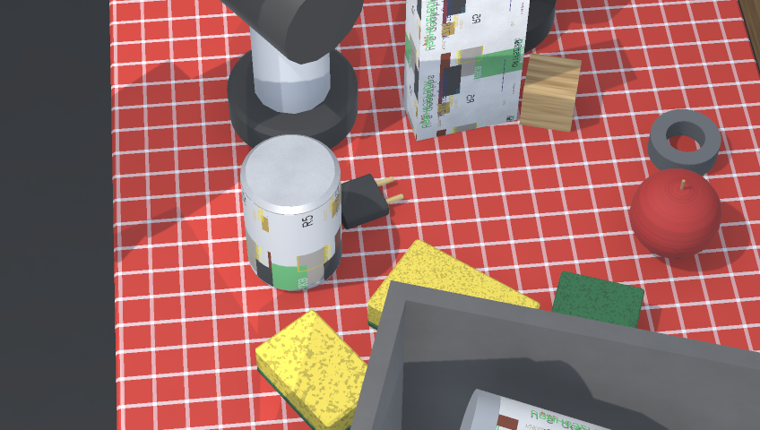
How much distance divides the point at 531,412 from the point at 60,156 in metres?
1.342

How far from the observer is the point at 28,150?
2.336 m

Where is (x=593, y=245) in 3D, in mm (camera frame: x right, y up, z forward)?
(169, -24, 1393)

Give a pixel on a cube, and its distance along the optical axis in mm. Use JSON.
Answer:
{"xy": [549, 92], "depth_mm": 1428}

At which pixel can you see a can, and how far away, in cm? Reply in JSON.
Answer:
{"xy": [292, 211], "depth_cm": 127.8}

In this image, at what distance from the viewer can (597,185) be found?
1.427 m

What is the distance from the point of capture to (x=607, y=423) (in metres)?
1.167

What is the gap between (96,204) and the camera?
2286 mm

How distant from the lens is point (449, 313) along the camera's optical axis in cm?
110.2

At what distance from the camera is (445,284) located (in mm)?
1332

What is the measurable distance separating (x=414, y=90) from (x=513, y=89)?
0.271ft

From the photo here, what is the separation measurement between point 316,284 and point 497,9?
0.830 feet

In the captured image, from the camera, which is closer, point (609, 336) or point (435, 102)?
point (609, 336)

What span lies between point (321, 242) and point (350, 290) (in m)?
0.064

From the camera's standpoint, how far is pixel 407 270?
1.339m

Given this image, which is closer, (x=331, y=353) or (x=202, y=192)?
(x=331, y=353)

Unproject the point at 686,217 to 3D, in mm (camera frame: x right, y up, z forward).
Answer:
(233, -2, 1337)

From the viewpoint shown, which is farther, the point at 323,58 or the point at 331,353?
the point at 323,58

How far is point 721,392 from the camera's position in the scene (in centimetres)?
110.4
